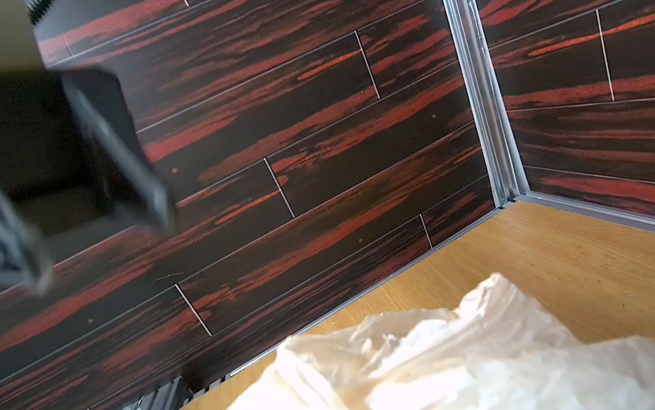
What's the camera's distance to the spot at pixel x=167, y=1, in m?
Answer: 0.521 m from the camera.
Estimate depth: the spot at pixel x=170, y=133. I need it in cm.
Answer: Maybe 55.2 cm.
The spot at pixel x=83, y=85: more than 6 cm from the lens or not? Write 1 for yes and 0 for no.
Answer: 1
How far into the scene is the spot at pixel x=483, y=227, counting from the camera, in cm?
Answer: About 58.3 cm.
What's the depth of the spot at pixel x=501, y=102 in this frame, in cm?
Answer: Maybe 61.4 cm.
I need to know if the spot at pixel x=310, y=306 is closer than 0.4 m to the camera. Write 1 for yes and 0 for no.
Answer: 0
